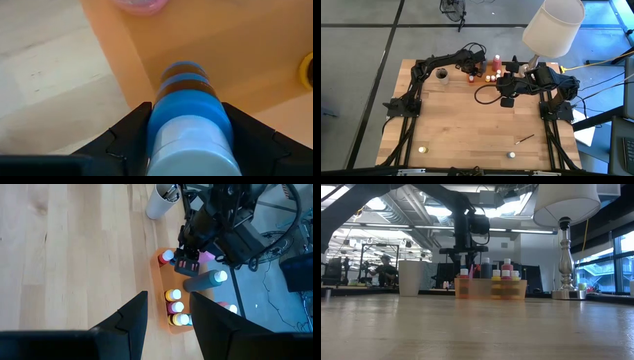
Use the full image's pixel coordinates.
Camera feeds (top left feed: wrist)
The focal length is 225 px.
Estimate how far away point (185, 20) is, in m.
0.19
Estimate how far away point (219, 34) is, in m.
0.19
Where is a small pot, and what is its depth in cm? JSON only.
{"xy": [189, 133], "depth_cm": 6.9}
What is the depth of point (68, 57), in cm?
19.7
